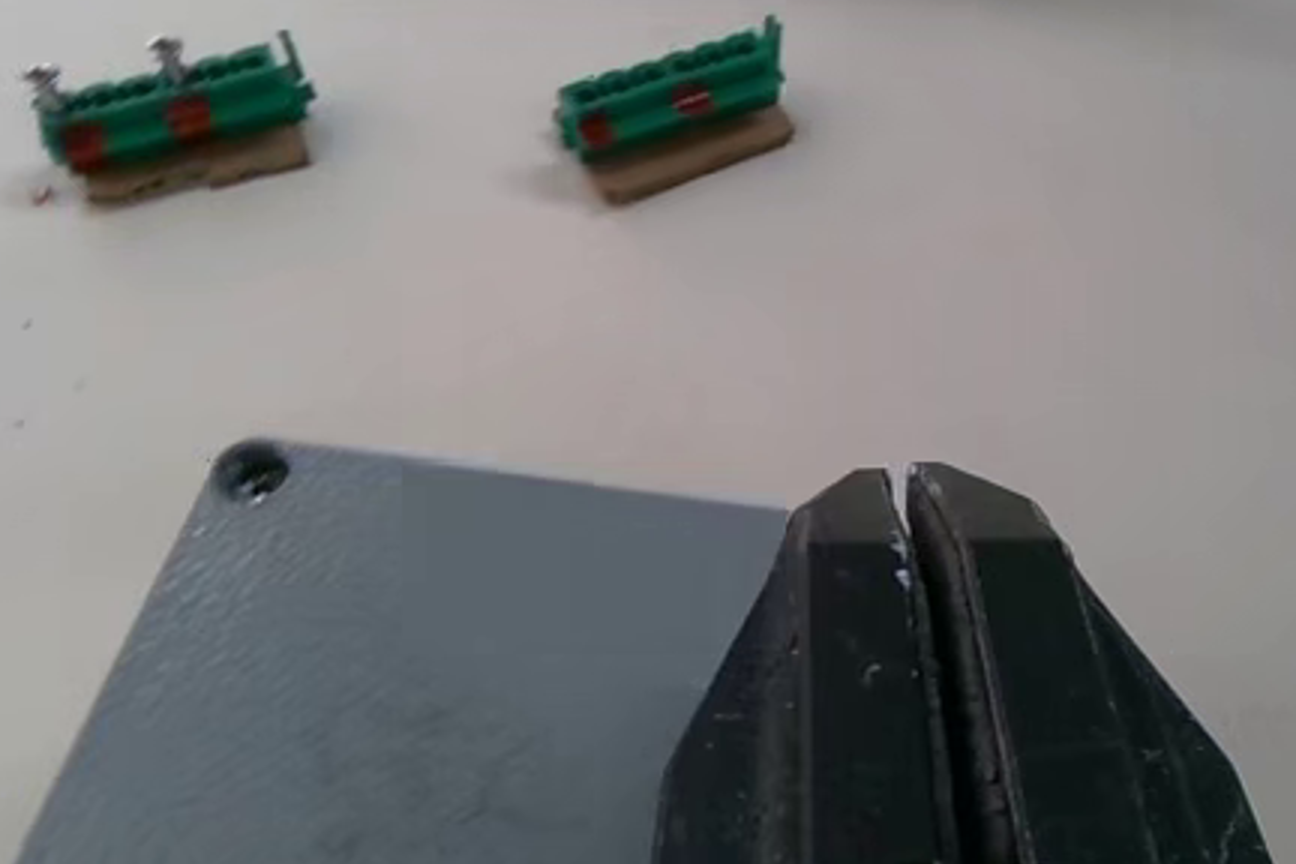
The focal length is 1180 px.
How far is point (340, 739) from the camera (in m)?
0.110
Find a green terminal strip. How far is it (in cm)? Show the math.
Pixel: (622, 112)
Opposite edges: (562, 131), (778, 58)
Span in pixels = √((778 − 562)² + (131 − 58)²) = 228 px
Physical span ≈ 4.6 cm
Depth = focal length × physical span / span in pixels = 1180 × 4.6 / 228 = 23.8 cm
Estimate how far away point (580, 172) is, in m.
0.240
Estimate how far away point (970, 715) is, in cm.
6.6
